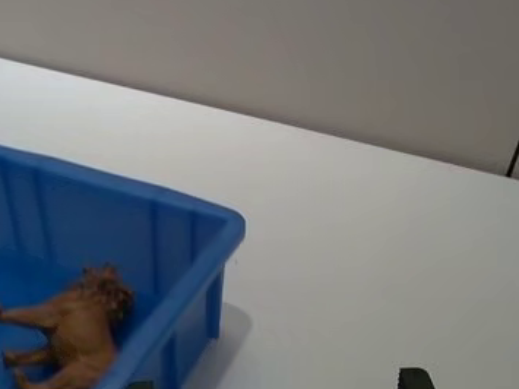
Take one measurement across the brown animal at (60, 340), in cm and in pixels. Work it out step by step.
Actual size ~ 6.4 cm
Endpoints: (3, 362), (125, 316)
Size in pixels = sqrt((125 - 3)**2 + (362 - 316)**2) = 130 px
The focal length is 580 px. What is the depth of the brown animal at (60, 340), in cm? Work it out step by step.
Depth = focal length * actual size / size in pixels = 580 * 6.4 / 130 = 28.6 cm
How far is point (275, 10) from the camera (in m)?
0.51
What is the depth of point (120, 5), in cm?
55.8
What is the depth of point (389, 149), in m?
0.54
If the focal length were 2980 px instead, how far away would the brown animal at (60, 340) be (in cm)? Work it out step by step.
Depth = focal length * actual size / size in pixels = 2980 * 6.4 / 130 = 146.7 cm
